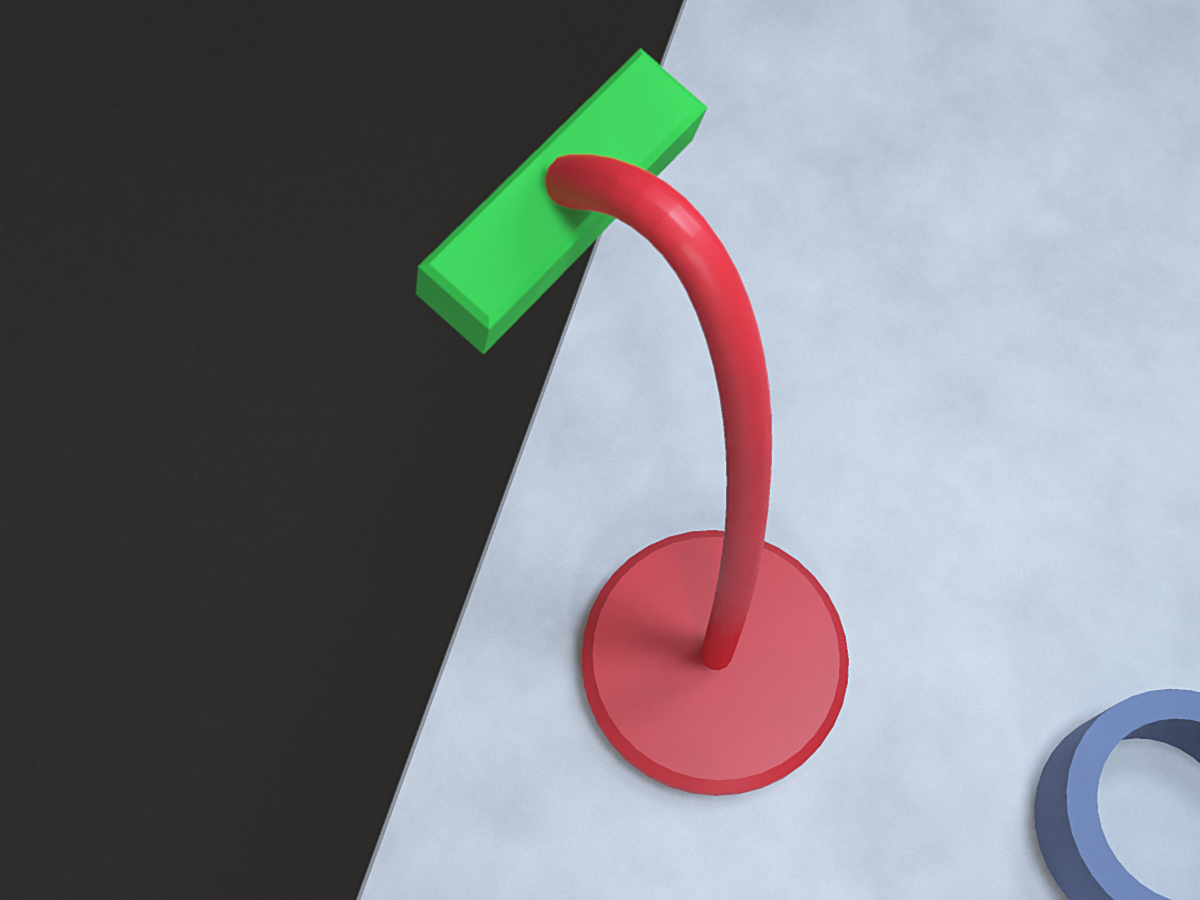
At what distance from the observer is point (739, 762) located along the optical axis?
2.171 feet

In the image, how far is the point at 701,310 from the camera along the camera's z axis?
38.8 centimetres

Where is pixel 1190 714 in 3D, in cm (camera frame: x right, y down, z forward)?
(25.1, 11.2, 64.1)

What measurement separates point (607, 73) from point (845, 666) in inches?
50.43

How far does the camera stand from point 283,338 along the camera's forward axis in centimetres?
170.0

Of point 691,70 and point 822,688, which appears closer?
point 822,688

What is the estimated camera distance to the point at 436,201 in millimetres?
1765

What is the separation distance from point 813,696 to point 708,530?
0.091 m

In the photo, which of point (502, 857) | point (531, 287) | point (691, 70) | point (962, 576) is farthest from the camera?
point (691, 70)

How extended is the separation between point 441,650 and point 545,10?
2.661ft

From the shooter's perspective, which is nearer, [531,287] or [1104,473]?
[531,287]

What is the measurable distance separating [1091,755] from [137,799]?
1.132 metres

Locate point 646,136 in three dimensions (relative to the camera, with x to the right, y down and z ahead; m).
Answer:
(0.013, -0.085, 0.410)

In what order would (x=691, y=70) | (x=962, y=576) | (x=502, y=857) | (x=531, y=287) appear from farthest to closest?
(x=691, y=70) → (x=962, y=576) → (x=502, y=857) → (x=531, y=287)

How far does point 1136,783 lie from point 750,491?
316mm

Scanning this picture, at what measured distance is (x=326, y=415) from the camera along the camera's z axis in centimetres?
166.8

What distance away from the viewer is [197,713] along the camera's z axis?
1.549 m

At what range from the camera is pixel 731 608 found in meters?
0.581

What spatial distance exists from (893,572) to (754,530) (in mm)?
230

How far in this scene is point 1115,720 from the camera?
0.640 metres

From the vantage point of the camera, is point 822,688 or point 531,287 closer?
point 531,287

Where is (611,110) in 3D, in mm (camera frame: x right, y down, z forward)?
(3, -92, 410)

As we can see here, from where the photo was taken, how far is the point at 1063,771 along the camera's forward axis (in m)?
0.641
